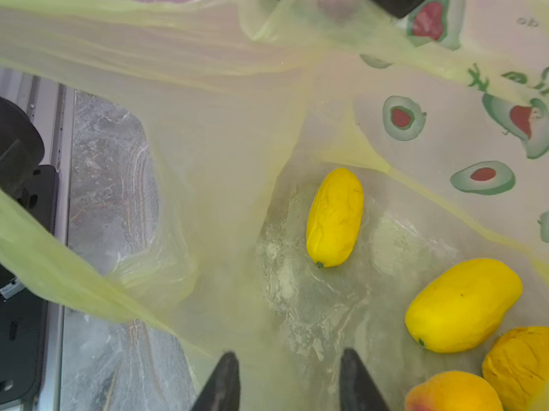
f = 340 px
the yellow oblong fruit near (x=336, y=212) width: 0.049m
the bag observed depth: 0.161m
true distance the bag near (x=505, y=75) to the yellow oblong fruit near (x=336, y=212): 0.178m
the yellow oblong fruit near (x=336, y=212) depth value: 0.311m
